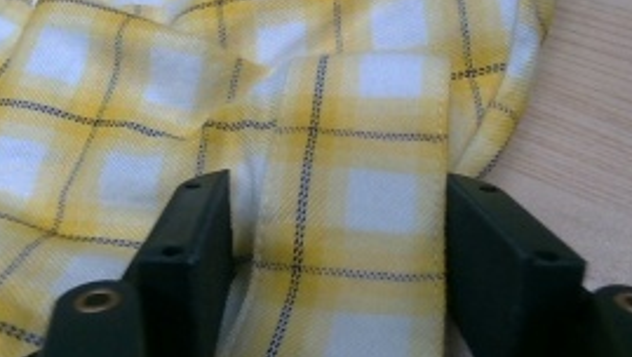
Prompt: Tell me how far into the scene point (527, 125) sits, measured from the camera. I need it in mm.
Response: 130 mm

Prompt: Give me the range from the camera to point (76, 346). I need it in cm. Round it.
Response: 5 cm

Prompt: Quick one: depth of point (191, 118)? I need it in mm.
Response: 116 mm

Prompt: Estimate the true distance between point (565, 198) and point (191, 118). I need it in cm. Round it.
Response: 9 cm

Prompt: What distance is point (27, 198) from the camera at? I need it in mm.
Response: 106 mm

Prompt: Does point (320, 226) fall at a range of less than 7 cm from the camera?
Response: No

